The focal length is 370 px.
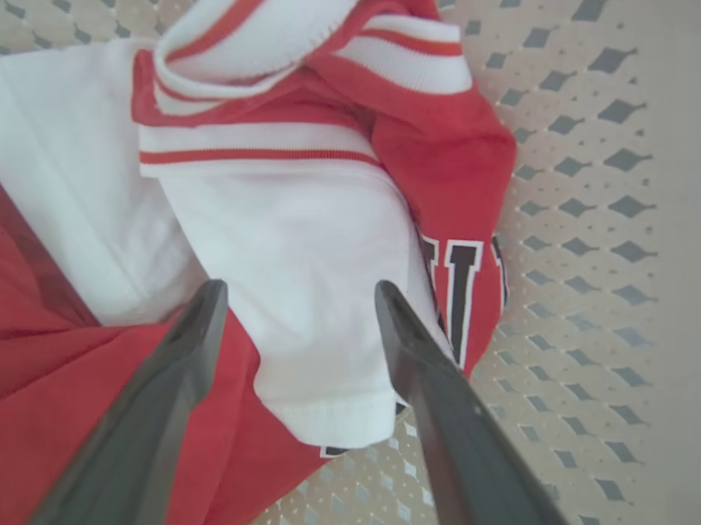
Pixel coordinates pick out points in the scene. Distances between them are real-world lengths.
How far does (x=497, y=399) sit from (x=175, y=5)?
0.195 metres

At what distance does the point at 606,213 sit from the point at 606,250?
1.1 centimetres

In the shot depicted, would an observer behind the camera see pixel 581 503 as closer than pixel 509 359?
Yes

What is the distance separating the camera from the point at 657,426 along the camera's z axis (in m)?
0.116

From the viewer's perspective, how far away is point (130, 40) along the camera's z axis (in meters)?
0.130

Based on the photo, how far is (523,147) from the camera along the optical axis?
139 mm

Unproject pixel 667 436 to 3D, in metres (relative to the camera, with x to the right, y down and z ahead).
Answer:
(0.092, 0.051, 0.114)

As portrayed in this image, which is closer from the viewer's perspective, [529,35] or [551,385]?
[529,35]

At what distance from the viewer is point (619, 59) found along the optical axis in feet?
0.351

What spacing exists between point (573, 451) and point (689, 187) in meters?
0.091

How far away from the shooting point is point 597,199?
0.406 feet

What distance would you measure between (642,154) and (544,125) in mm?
30

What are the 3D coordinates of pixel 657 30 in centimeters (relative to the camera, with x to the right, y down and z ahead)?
(7.5, -5.7, 9.8)

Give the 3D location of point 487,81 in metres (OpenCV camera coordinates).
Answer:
(0.048, -0.064, 0.140)

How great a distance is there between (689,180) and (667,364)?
51 millimetres

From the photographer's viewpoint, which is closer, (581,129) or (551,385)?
(581,129)

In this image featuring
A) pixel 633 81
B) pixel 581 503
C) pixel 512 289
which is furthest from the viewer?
pixel 512 289

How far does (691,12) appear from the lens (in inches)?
3.63

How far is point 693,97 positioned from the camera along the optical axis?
0.098 meters

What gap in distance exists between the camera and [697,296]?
10.6cm

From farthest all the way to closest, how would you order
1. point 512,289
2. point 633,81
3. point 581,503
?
point 512,289 → point 581,503 → point 633,81

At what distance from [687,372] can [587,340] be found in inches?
1.07

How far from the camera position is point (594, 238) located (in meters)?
0.127
